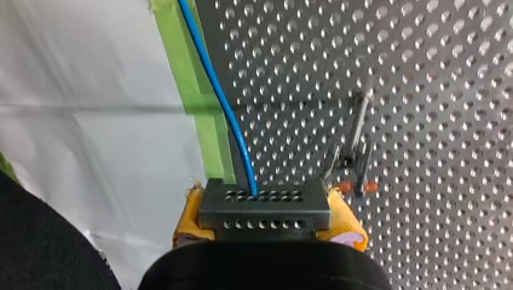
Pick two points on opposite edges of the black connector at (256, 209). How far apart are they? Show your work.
Real size ≈ 4.0 cm
Endpoints: (200, 209), (329, 209)
Size in the image = 329 - 200 = 129 px
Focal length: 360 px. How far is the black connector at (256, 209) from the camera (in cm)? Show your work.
Depth = focal length · real size / size in the image = 360 · 4.0 / 129 = 11.2 cm
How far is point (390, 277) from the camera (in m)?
0.449
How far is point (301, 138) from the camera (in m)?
0.395
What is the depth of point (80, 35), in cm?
43.0
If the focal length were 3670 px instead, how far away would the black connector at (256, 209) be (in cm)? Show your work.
Depth = focal length · real size / size in the image = 3670 · 4.0 / 129 = 113.8 cm
